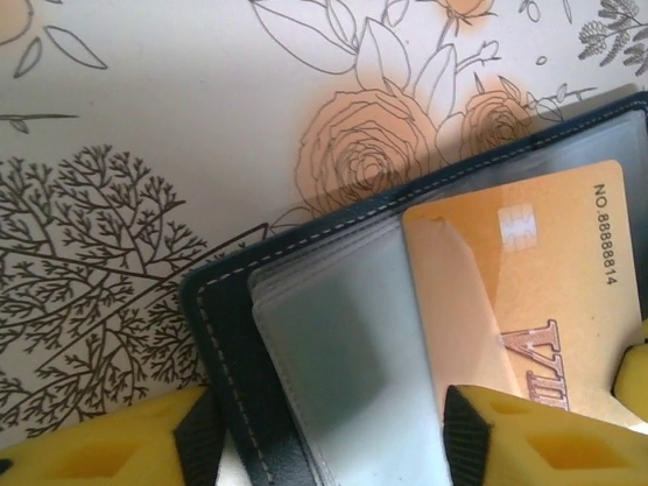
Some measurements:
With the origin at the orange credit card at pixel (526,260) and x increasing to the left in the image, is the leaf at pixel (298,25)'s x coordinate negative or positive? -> Positive
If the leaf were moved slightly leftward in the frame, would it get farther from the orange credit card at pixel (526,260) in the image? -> Yes
